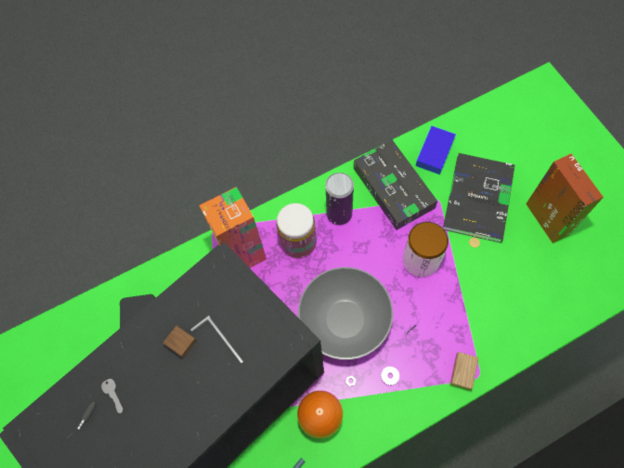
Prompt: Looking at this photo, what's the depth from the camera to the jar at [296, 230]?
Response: Around 1.12 m.

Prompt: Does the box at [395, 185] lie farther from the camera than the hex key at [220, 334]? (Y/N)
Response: Y.

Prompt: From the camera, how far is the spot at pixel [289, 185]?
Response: Around 2.08 m.

